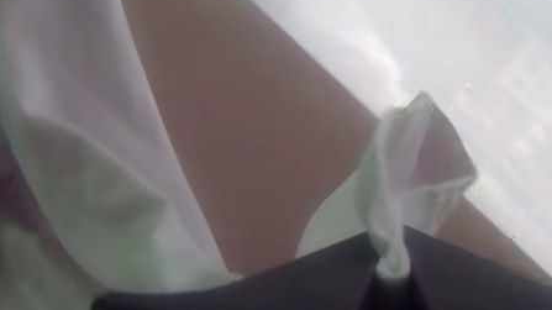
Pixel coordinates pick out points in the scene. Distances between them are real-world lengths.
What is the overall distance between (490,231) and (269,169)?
27.7 cm

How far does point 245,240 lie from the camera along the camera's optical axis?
0.395 meters

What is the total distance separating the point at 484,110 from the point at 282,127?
364 millimetres

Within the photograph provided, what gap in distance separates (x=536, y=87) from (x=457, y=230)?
27.7cm

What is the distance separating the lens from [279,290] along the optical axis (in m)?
0.058

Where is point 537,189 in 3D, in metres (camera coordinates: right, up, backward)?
(0.433, -0.065, -0.614)

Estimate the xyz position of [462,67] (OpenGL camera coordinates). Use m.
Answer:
(0.298, 0.143, -0.629)

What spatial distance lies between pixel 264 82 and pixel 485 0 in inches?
13.84

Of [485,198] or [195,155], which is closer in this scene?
[195,155]

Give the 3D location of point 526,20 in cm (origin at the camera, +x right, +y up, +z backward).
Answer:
(35.3, 19.6, -51.2)

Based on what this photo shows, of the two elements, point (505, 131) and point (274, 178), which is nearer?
point (274, 178)

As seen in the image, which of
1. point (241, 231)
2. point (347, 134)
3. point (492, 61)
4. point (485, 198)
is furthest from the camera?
point (485, 198)

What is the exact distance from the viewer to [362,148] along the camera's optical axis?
495 mm

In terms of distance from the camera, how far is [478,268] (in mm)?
61

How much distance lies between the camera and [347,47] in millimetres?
791

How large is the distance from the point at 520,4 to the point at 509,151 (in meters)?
0.251

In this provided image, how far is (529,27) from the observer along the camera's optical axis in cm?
51.3

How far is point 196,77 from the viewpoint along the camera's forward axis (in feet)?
1.617

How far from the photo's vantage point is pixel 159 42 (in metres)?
0.509

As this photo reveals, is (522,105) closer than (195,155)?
No

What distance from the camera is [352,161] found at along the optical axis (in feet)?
1.579

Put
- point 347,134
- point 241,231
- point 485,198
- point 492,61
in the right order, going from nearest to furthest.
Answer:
point 241,231 < point 347,134 < point 492,61 < point 485,198

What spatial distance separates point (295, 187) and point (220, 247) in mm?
107
